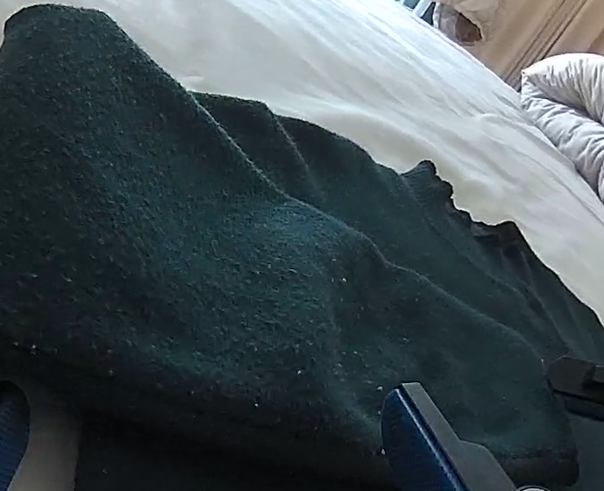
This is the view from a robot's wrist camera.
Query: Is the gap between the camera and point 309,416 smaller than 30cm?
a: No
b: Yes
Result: b
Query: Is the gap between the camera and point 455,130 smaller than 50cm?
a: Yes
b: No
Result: b
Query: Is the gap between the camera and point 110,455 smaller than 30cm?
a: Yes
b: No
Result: a
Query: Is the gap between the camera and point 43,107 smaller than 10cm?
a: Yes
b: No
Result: b
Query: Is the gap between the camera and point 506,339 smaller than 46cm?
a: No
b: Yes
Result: b
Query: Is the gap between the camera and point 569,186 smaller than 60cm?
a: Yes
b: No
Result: b
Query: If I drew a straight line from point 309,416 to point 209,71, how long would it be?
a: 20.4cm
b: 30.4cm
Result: b
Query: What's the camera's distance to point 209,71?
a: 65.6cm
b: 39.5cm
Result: b
